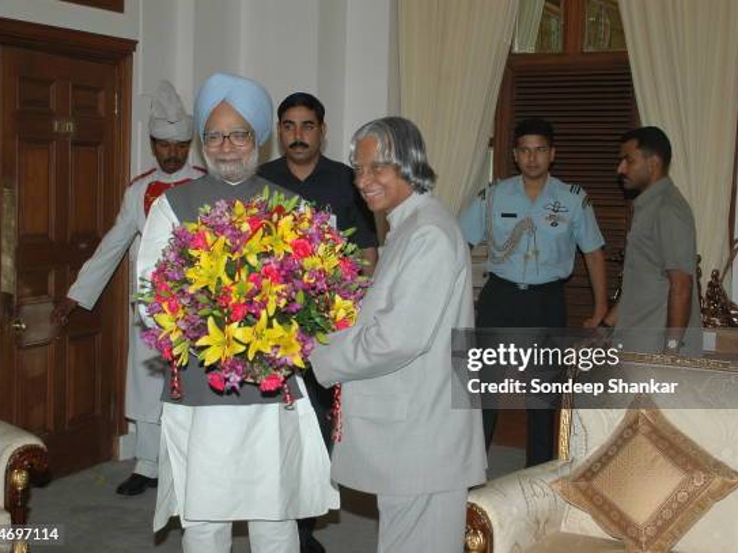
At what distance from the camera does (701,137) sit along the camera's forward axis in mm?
4742

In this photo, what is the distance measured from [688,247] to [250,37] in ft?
9.38

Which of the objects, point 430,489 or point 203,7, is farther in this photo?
point 203,7

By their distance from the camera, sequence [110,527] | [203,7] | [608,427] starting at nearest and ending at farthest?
1. [608,427]
2. [110,527]
3. [203,7]

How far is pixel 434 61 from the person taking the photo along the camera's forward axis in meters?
5.38

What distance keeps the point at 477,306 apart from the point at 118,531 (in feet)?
6.20

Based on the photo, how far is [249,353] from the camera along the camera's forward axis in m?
2.31

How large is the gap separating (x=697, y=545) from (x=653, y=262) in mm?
1407

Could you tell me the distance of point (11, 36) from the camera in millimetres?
4356

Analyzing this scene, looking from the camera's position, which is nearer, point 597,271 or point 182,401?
point 182,401

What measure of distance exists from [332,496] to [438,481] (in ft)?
1.36

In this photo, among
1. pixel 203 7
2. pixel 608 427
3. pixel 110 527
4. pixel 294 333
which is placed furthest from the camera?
pixel 203 7

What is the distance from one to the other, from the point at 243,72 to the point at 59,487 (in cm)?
244

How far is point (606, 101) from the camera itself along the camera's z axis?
204 inches

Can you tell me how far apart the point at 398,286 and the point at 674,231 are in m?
1.80

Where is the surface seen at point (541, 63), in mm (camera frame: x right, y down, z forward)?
(931, -1151, 5352)

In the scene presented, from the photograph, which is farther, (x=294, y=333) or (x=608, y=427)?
(x=608, y=427)

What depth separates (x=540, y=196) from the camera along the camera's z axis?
15.0 feet

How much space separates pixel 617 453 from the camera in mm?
2911

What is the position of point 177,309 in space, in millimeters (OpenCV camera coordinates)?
(-455, 77, 2361)

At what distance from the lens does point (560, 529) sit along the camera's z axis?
302cm

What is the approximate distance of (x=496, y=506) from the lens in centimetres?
277

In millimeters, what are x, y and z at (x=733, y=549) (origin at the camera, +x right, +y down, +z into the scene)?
(1027, 770, 2793)
